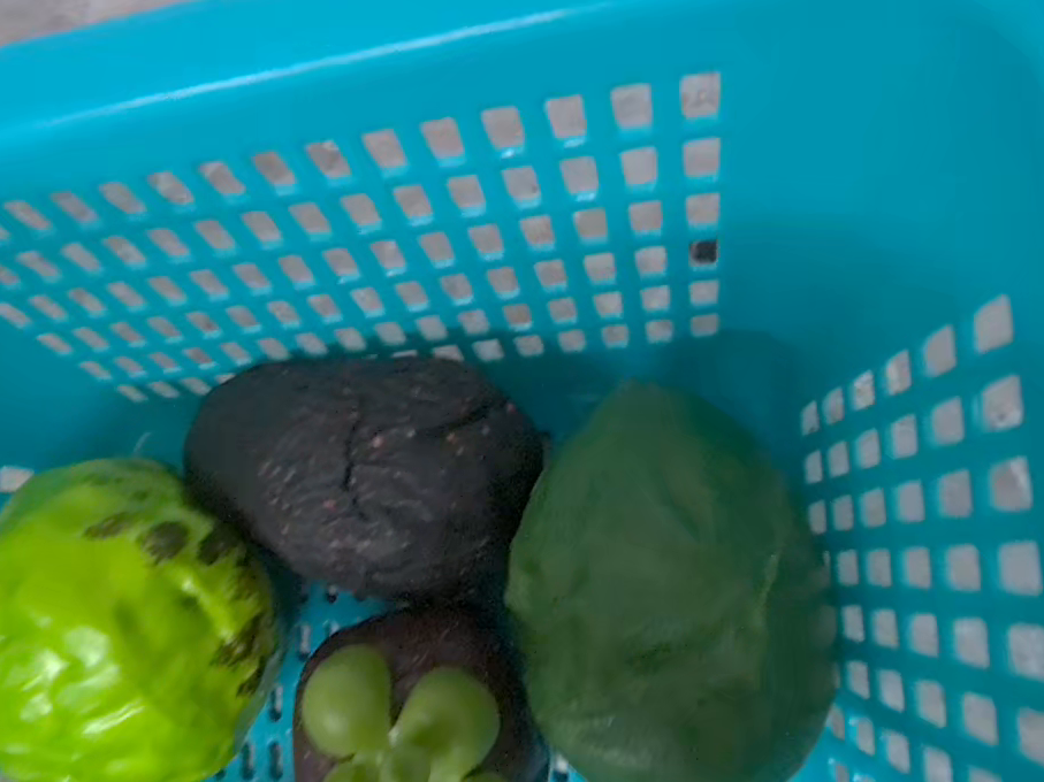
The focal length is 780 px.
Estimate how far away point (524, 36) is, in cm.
11.2
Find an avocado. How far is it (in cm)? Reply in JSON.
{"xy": [365, 476], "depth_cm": 17.3}
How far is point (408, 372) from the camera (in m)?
0.181
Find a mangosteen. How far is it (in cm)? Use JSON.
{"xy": [419, 750], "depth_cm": 15.3}
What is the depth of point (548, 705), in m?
0.148
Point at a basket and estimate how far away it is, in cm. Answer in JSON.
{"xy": [402, 33], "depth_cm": 11.4}
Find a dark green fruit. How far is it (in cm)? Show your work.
Pixel: (672, 607)
Edge pixels: (512, 547), (837, 661)
Size in pixels = √((837 - 512)² + (661 - 547)²) = 344 px
Real size ≈ 6.7 cm
Depth = focal length × real size / size in pixels = 780 × 6.7 / 344 = 15.2 cm
